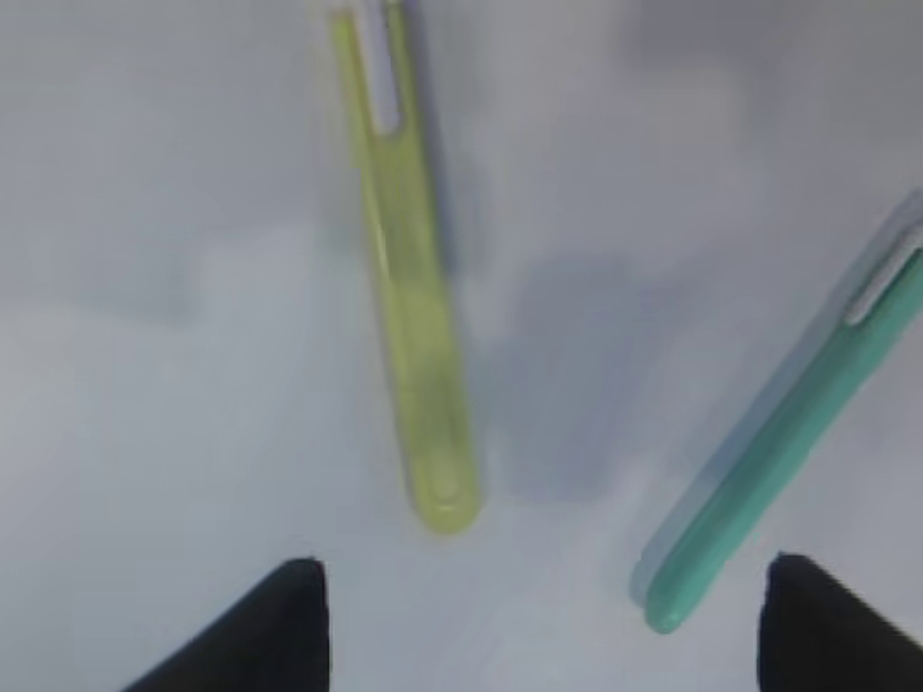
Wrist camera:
Check whether the end effector's approach axis comes within 2 centimeters of the yellow-green knife. Answer: no
For this frame, decide whether the end effector is aligned with the teal cutter to within 2.8 centimeters. Answer: no
By how much should the gripper move forward to bring its tips level with the teal cutter? Answer: Around 10 centimeters to go.
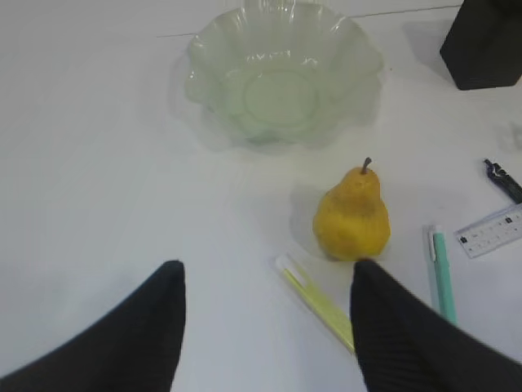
By how much should the gripper move forward to bring its tips level with the pear at pixel [352, 221]? Answer: Around 20 centimeters to go.
